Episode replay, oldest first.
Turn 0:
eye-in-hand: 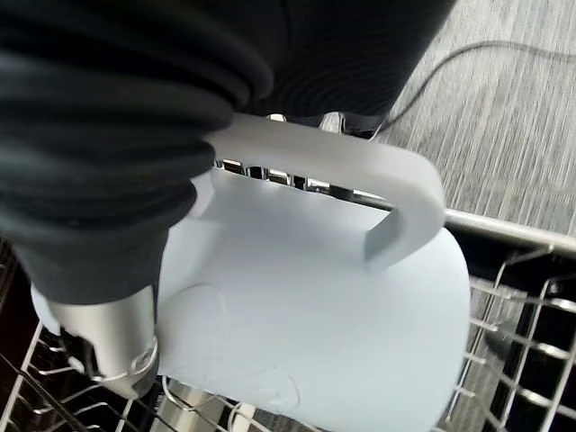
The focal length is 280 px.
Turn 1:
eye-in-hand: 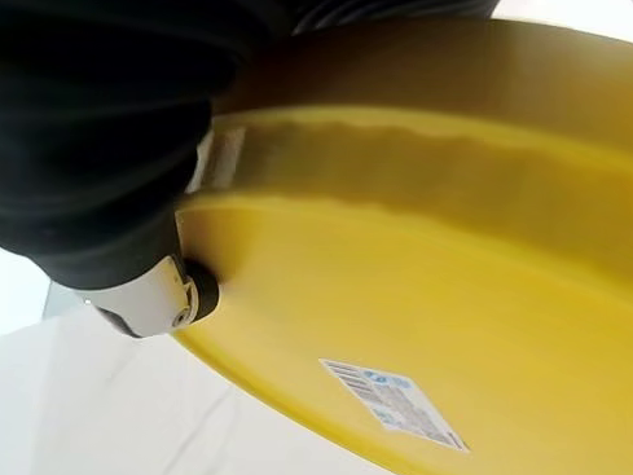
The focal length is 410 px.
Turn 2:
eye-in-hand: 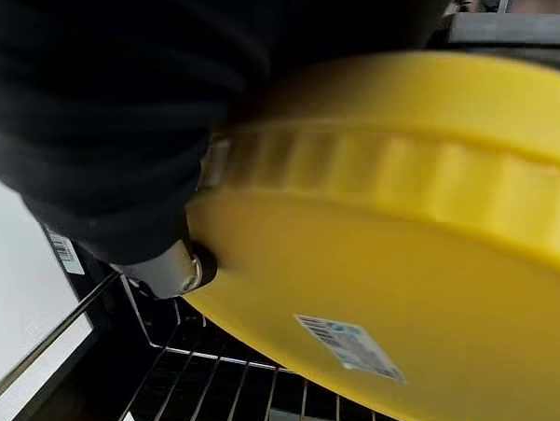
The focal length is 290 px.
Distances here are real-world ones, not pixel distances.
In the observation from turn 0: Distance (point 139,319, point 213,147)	5 cm
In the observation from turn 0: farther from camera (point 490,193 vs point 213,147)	Point 490,193
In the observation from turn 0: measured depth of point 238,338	10 cm
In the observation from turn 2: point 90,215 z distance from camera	6 cm
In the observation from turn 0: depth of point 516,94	53 cm
